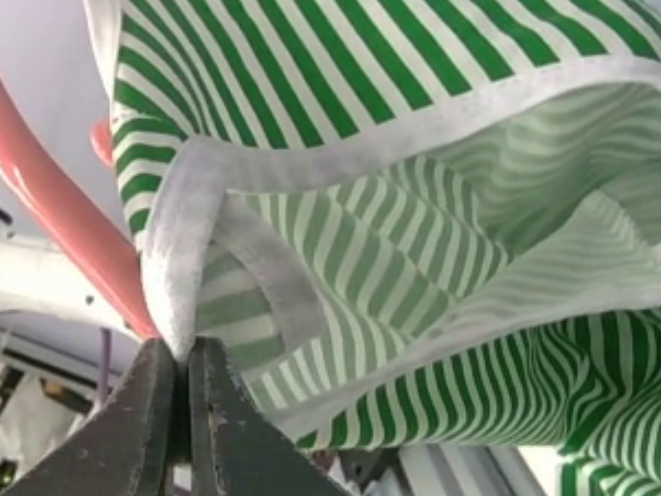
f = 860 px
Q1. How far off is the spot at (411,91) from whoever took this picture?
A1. I'd estimate 21.0 centimeters.

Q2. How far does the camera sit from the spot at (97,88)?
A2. 79.4 centimeters.

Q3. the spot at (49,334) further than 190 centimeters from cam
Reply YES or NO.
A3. NO.

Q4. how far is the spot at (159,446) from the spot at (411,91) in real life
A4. Estimated: 13.5 centimeters.

